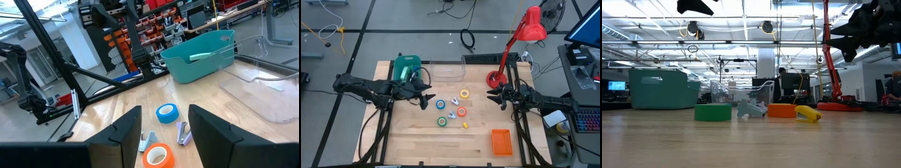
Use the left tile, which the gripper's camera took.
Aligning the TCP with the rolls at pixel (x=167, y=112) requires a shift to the right.
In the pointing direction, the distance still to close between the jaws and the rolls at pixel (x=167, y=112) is 11.9 in.
